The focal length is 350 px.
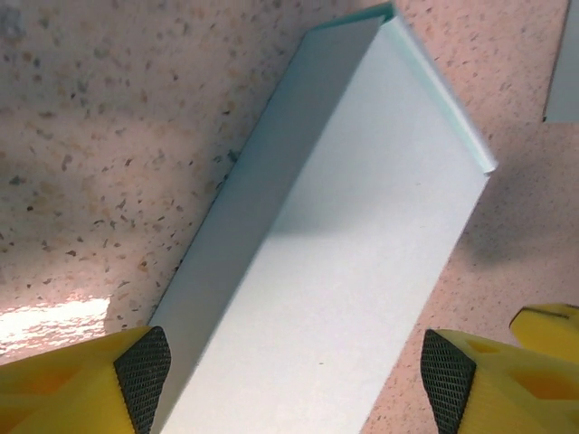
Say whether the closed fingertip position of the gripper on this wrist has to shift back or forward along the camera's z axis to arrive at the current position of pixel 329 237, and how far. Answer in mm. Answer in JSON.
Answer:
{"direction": "forward", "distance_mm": 24}

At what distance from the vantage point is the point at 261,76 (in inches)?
5.21

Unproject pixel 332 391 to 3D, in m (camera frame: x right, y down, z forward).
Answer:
(0.017, 0.070, 0.140)

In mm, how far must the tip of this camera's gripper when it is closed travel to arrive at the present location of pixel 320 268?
32

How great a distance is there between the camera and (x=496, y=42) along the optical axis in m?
0.21

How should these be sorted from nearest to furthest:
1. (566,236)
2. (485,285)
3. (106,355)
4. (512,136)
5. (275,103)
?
(106,355)
(275,103)
(512,136)
(485,285)
(566,236)

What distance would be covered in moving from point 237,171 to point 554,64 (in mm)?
268

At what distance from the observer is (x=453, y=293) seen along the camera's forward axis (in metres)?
0.27

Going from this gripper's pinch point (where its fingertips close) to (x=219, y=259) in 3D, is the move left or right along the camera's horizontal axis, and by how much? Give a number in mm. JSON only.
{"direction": "left", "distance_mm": 24}

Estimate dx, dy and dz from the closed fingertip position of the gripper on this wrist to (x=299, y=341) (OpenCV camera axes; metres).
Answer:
(0.002, 0.009, 0.029)

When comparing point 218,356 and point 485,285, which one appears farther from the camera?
point 485,285

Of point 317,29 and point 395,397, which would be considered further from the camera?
point 395,397

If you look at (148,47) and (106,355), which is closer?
(106,355)

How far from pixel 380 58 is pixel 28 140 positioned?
106 millimetres

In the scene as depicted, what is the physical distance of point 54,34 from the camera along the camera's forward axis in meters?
0.10

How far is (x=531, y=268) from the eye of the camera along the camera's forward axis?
346 millimetres

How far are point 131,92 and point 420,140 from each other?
0.10 meters

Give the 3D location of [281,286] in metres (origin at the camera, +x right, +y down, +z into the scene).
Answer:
(-0.002, 0.022, 0.111)

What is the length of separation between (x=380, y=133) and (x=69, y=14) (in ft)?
0.32

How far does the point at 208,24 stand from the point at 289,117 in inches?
1.60

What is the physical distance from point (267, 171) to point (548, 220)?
339mm

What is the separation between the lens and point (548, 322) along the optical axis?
18.3cm

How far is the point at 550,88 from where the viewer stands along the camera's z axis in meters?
0.26

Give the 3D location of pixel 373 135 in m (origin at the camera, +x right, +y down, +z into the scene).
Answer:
(0.028, -0.027, 0.116)

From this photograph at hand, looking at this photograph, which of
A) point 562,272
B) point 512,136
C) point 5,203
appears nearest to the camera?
point 5,203

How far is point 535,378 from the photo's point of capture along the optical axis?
0.07 m

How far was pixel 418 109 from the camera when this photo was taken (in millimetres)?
125
